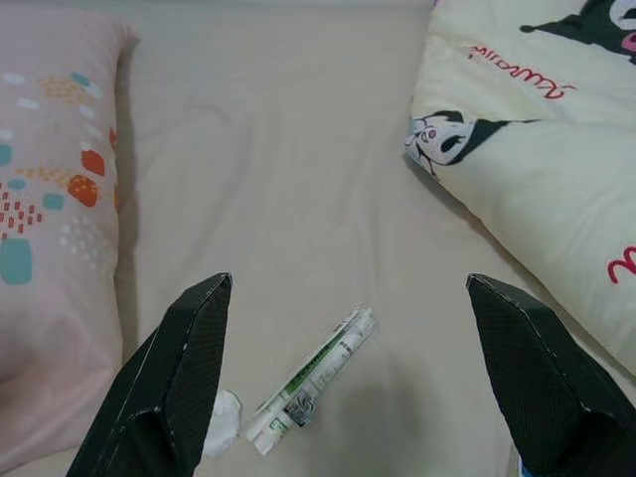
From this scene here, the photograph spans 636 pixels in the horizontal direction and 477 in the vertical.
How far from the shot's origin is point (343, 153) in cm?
52.4

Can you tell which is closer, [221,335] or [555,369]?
[555,369]

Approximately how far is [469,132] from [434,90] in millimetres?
153

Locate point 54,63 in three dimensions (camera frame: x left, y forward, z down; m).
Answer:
(0.323, 0.485, -0.213)

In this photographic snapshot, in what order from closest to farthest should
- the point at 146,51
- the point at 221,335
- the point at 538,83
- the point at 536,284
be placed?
1. the point at 221,335
2. the point at 536,284
3. the point at 538,83
4. the point at 146,51

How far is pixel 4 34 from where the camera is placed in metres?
0.50

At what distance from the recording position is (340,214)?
1.528ft

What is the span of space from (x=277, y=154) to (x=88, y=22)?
1.224 ft

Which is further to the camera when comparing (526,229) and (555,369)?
(526,229)

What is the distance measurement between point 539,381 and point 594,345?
0.35m

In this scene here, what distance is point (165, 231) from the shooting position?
18.39 inches

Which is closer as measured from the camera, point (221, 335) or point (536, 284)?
point (221, 335)

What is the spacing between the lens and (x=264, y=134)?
556 millimetres

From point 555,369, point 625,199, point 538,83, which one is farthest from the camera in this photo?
point 538,83

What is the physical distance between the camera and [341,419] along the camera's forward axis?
0.34m

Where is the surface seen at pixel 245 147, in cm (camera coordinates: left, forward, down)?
(9.8, 54.2, -12.1)

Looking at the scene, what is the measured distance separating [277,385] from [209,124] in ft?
1.26

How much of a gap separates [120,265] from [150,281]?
0.04 meters

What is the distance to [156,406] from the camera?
2.61 inches

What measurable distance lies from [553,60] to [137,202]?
57.1 cm

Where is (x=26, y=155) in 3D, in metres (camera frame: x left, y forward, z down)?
(0.273, 0.371, -0.076)

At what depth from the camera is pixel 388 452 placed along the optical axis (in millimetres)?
322

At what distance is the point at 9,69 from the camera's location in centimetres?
44.5
